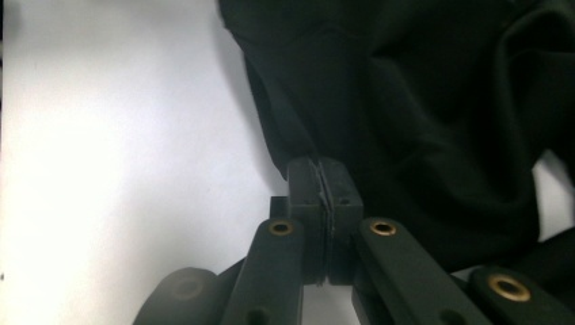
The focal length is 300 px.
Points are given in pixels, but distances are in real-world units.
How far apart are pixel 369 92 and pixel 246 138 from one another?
0.063 meters

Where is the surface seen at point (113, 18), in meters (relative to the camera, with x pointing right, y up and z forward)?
(-0.119, 0.100, 0.201)

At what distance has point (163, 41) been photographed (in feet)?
0.610

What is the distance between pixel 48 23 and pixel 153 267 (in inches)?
7.76

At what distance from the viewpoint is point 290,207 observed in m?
0.076

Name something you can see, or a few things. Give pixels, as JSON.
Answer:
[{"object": "fabric", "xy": [421, 107]}]

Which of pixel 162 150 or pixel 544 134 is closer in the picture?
pixel 544 134

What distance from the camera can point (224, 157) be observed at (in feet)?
0.472

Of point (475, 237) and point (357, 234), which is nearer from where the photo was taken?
point (357, 234)

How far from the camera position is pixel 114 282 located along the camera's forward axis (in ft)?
0.397

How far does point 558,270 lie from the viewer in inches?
3.59

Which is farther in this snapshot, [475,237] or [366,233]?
[475,237]

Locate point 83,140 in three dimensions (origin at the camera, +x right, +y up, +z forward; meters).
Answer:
(-0.108, 0.012, 0.156)

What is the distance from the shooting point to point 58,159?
15.2 centimetres

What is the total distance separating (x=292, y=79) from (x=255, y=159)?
41mm

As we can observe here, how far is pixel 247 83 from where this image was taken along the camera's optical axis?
0.540 ft

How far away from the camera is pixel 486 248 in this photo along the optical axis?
9.7 cm

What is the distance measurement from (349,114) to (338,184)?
0.056m
